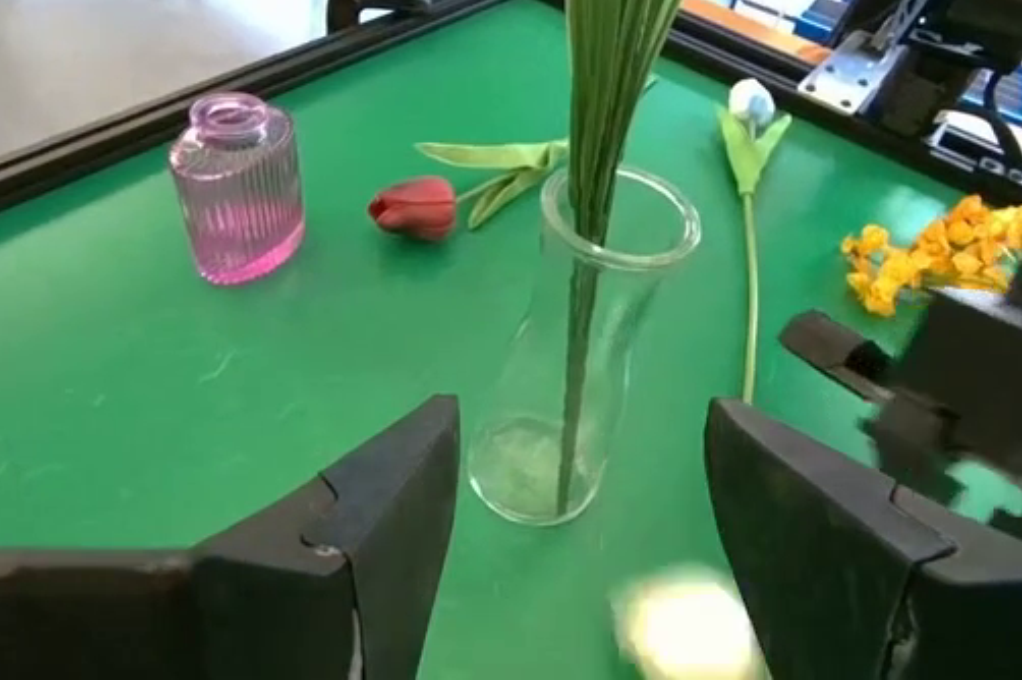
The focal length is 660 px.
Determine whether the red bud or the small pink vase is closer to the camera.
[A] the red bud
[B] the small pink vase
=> B
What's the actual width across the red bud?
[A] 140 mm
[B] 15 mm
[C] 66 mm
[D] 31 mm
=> D
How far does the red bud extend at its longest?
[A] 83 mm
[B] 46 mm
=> B
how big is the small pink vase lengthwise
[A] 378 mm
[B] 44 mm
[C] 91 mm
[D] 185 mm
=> C
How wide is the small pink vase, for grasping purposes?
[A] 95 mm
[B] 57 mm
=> B
